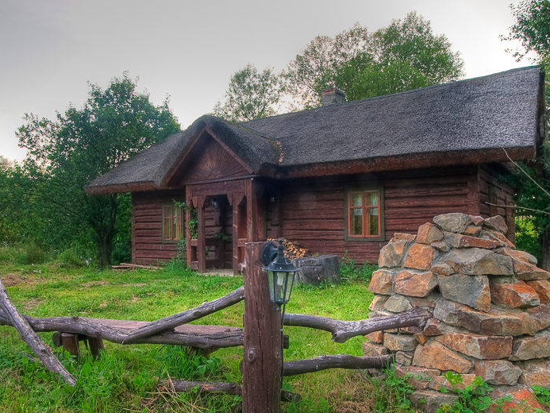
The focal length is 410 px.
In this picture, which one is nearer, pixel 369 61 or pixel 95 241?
pixel 95 241

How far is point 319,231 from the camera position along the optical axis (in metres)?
10.2

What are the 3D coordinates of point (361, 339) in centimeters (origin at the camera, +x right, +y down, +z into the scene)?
(92, 140, 427)

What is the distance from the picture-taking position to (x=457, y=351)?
9.47 feet

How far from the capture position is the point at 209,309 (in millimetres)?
2951

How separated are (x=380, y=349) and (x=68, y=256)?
498 inches

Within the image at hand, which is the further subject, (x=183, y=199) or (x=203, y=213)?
(x=183, y=199)

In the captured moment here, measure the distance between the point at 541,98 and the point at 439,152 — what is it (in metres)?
3.82

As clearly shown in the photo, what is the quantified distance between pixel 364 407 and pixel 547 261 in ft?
32.0

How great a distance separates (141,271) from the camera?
1190cm

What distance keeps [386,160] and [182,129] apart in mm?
12899

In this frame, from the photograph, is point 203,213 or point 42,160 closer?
point 203,213

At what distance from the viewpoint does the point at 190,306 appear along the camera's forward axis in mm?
6398

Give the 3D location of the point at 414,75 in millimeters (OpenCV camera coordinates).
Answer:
(8460, -7873, 24785)

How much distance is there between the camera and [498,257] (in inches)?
117

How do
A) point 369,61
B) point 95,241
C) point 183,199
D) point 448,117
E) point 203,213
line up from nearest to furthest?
point 448,117 → point 203,213 → point 183,199 → point 95,241 → point 369,61

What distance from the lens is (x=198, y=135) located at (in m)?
10.3

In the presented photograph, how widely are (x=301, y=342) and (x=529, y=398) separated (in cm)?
230

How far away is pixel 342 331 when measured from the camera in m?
2.89

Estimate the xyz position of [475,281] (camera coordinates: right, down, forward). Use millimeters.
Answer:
(1457, 546, 2916)

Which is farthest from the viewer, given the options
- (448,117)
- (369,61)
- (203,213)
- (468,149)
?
(369,61)

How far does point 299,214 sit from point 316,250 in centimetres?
100

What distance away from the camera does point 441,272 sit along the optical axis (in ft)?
10.1
